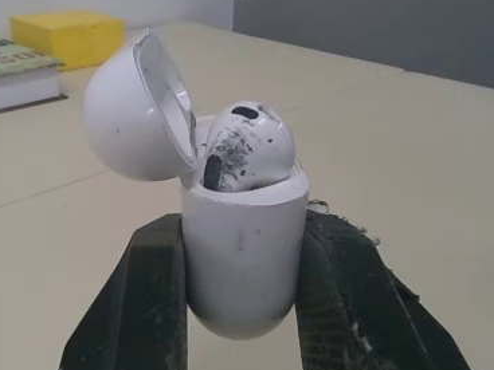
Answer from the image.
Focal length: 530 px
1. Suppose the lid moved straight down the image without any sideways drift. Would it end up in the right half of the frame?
no
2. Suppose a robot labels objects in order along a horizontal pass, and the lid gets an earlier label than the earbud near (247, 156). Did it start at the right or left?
left
